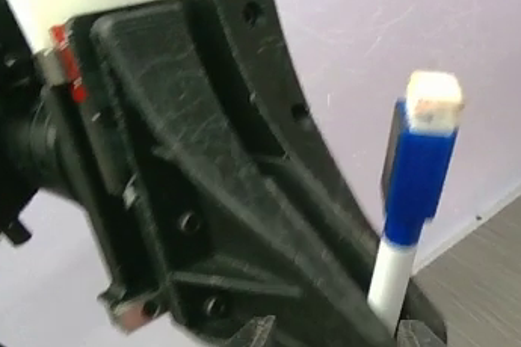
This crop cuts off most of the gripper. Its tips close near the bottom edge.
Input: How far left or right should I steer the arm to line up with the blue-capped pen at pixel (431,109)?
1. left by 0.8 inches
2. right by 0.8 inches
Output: 2. right by 0.8 inches
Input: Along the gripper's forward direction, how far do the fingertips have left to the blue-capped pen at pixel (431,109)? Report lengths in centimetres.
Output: 1.4 centimetres
